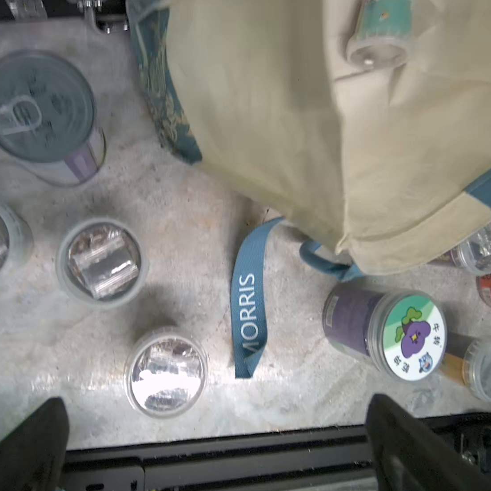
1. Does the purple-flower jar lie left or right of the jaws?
Right
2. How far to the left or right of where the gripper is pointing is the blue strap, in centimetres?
Right by 3.6 cm
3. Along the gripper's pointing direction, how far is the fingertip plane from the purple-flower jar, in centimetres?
Around 15.0 cm
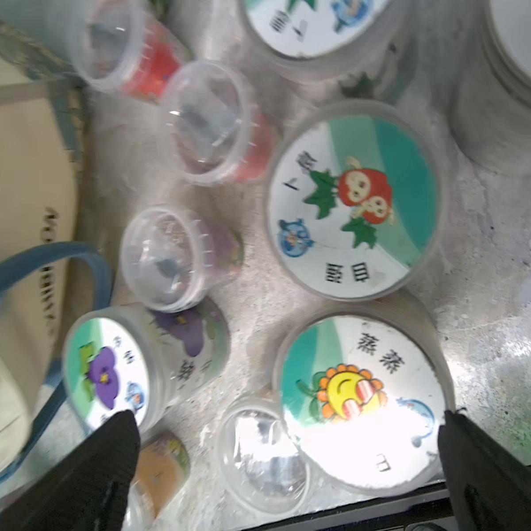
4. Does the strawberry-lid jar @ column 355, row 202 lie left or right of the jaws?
Right
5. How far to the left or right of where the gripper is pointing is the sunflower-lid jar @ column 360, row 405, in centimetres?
Right by 3.0 cm
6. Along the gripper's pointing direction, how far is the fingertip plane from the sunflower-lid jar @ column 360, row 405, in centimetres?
Around 3.0 cm
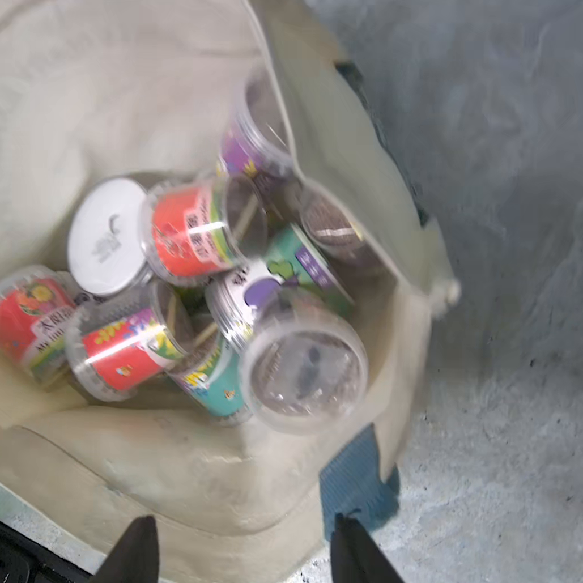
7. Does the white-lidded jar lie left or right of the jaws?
Left
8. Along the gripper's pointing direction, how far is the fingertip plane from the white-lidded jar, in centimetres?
Around 20.8 cm
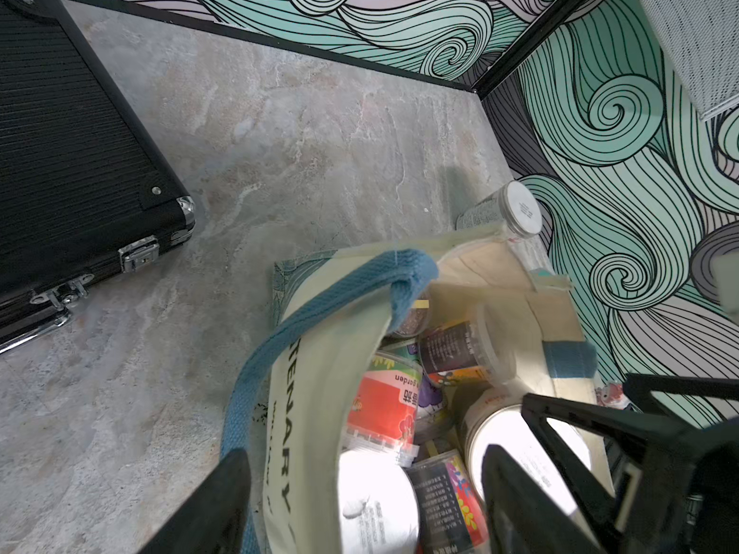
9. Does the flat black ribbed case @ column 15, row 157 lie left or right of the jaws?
Left
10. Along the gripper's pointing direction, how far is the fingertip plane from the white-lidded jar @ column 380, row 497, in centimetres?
Around 7.0 cm
